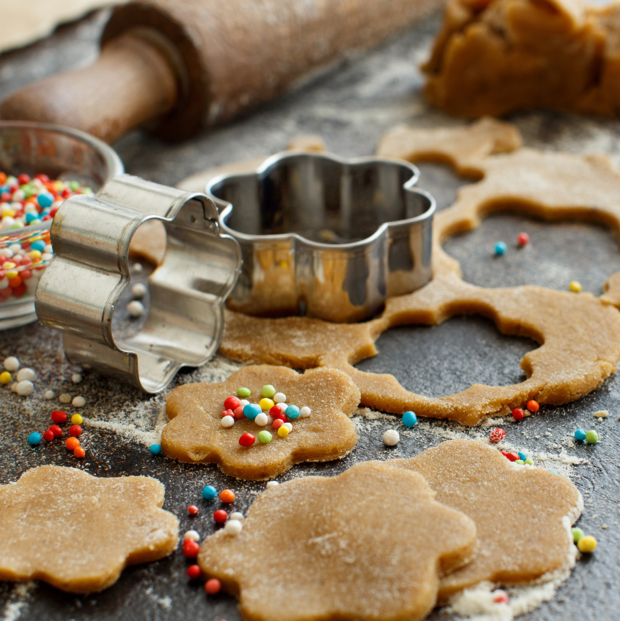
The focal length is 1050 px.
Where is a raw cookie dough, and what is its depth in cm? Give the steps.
Location: (279, 452)
Edges: (161, 433), (356, 407)
Span in pixels = √((356 - 161)² + (433 - 407)²) = 197 px
Physical span ≈ 5.0 cm
Depth = focal length × physical span / span in pixels = 1050 × 5.0 / 197 = 26.6 cm
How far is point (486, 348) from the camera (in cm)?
30.4
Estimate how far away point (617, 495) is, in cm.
25.7
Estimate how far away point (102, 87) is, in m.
0.384
